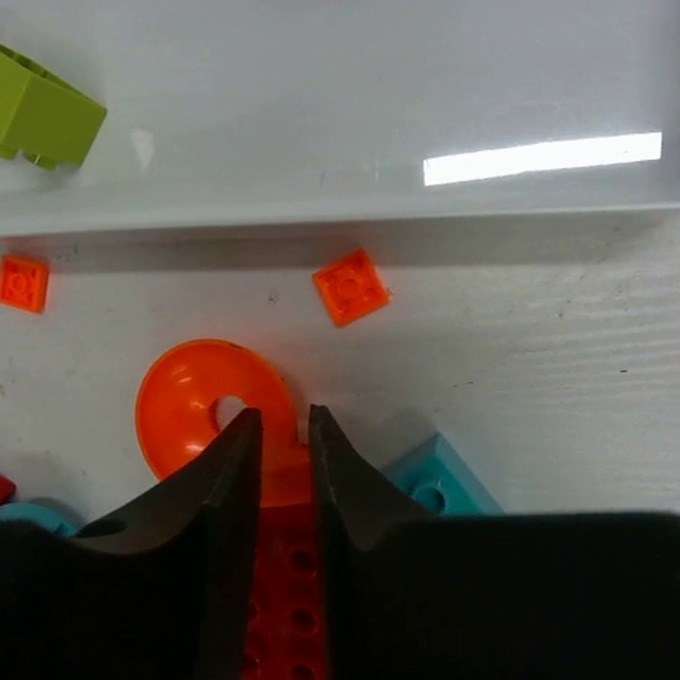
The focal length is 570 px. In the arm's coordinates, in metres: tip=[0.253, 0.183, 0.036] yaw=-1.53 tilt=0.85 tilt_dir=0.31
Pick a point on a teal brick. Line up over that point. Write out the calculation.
Teal brick: at (438, 486)
Going straight down, the gripper lands at: (291, 415)
Gap right in the picture ~ 0.039 m
Gap up in the picture ~ -0.014 m
Picture right, in the arm's axes = (cos(yaw), sin(yaw)) = (cos(-1.53), sin(-1.53)) = (0.041, -0.999)
Picture up, in the arm's axes = (-sin(yaw), cos(yaw)) = (0.999, 0.041)
Move = gap right * picture right + gap up * picture up = 0.039 * (0.041, -0.999) + (-0.014) * (0.999, 0.041) = (-0.012, -0.040) m
Target = tip + move = (0.253, 0.183) + (-0.012, -0.040) = (0.241, 0.143) m
Distance to move = sqrt((-0.012)**2 + (-0.040)**2) = 0.042 m
Already lined up (within 0.02 m)? 0.042 >= 0.02, so no
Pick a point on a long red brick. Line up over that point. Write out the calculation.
Long red brick: at (291, 585)
Going straight down, the gripper lands at: (291, 415)
Gap right in the picture ~ 0.002 m
Gap up in the picture ~ -0.043 m
Picture right, in the arm's axes = (cos(yaw), sin(yaw)) = (cos(-1.53), sin(-1.53)) = (0.041, -0.999)
Picture up, in the arm's axes = (-sin(yaw), cos(yaw)) = (0.999, 0.041)
Move = gap right * picture right + gap up * picture up = 0.002 * (0.041, -0.999) + (-0.043) * (0.999, 0.041) = (-0.043, -0.004) m
Target = tip + move = (0.253, 0.183) + (-0.043, -0.004) = (0.210, 0.179) m
Distance to move = sqrt((-0.043)**2 + (-0.004)**2) = 0.043 m
Already lined up (within 0.02 m)? 0.043 >= 0.02, so no
